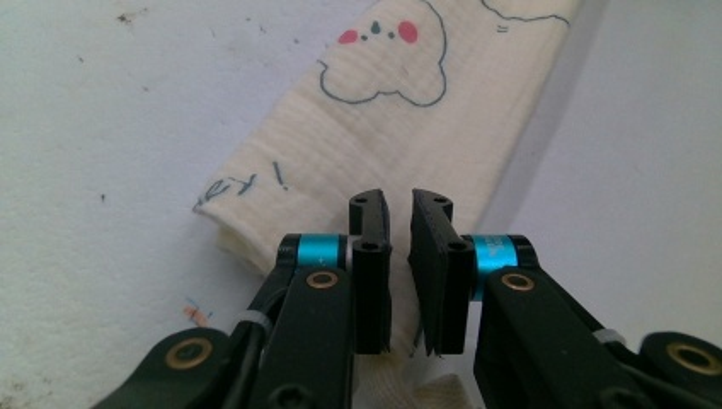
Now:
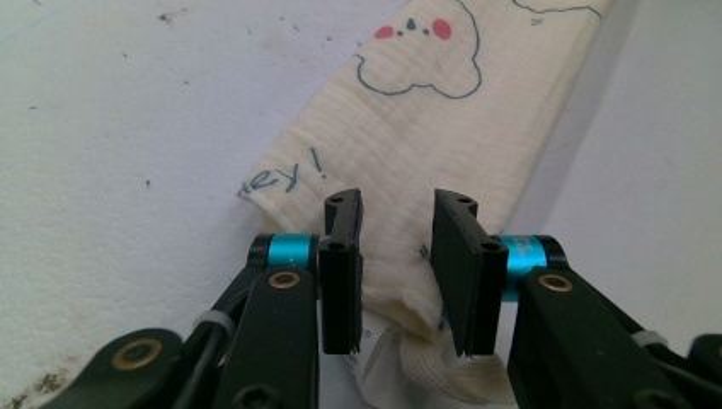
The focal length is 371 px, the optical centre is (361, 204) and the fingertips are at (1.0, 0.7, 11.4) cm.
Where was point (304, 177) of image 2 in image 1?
[267, 190]
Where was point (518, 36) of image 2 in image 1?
[485, 42]
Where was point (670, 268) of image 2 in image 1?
[632, 277]
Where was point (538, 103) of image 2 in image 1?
[506, 110]
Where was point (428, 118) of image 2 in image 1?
[394, 127]
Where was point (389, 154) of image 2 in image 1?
[356, 166]
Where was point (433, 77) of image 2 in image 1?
[399, 83]
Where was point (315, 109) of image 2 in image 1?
[278, 122]
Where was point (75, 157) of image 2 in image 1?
[26, 170]
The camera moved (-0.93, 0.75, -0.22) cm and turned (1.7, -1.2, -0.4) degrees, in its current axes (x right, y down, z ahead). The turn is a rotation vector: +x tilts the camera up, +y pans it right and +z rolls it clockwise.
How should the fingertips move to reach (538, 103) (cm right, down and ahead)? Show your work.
Match in image 1: (506, 110)
Lens distortion: small
Corrected for the turn = (506, 110) rotated by (-1.7, 1.2, 0.4) degrees = (515, 122)
Disparity in x = 515 − 538 = -23 px
Pixels from centre = 515 − 361 = 154 px
Depth = (focal length × move right − pixels from centre × move ahead) / disparity = (371 × (-0.93) − 154 × (-0.22)) / (-23) = (-345.03 − (-33.88)) / (-23) = -311.15 / (-23) = 13.5 cm
Right of the camera = (x − centre x) × depth / focal length = (538 − 361) × 13.5 / 371 = 6.4 cm
Down from the camera = (y − centre y) × depth / focal length = (103 − 204) × 13.5 / 371 = -3.7 cm
From the fingertips = (right, down, depth) − fingertips = (6.4, -3.7, 13.5) − (1.0, 0.7, 11.4) = (5.4, -4.4, 2.1) cm
If I closed now, would that point be between the fingertips? no
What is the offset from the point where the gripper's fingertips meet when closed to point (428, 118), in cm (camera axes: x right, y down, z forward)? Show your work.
Match in image 1: (394, 127)
Lens distortion: small
Corrected for the turn = (394, 127) rotated by (-1.7, 1.2, 0.4) degrees = (402, 139)
Disparity in x = 402 − 428 = -26 px
Pixels from centre = 402 − 361 = 41 px
Depth = (focal length × move right − pixels from centre × move ahead) / disparity = (371 × (-0.93) − 41 × (-0.22)) / (-26) = (-345.03 − (-9.02)) / (-26) = -336.01 / (-26) = 12.9 cm
Right of the camera = (x − centre x) × depth / focal length = (428 − 361) × 12.9 / 371 = 2.3 cm
Down from the camera = (y − centre y) × depth / focal length = (118 − 204) × 12.9 / 371 = -3.0 cm
From the fingertips = (right, down, depth) − fingertips = (2.3, -3.0, 12.9) − (1.0, 0.7, 11.4) = (1.3, -3.7, 1.5) cm
If I closed now, would that point be between the fingertips? no
